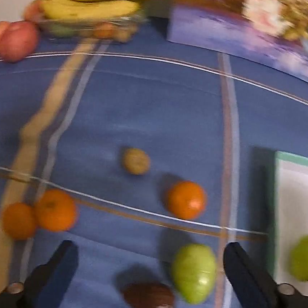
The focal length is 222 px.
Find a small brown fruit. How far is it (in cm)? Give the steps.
Pixel: (135, 161)
Opposite edges: (122, 161), (149, 161)
Size in pixels = 149 - 122 = 27 px
Actual size ≈ 2.7 cm
Depth = focal length × actual size / size in pixels = 222 × 2.7 / 27 = 22.2 cm
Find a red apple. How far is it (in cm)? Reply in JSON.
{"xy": [11, 39], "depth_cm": 25.5}
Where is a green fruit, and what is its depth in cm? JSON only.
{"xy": [194, 273], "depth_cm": 16.3}
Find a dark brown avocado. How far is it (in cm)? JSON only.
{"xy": [149, 300], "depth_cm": 15.9}
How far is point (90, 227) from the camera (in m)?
0.20
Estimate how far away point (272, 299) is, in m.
0.06
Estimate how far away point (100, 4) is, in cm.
26.3
